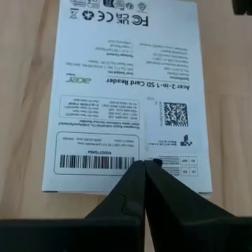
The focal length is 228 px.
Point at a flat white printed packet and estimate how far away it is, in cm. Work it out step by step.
Pixel: (129, 98)
Opposite edges: (51, 95), (204, 97)
Size in the image = √((204 − 51)² + (97 − 95)²) = 153 px
True size ≈ 8.9 cm
Depth = focal length × true size ÷ size in the image = 228 × 8.9 ÷ 153 = 13.3 cm
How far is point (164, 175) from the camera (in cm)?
8.7
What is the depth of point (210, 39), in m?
0.15
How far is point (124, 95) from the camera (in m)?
0.13
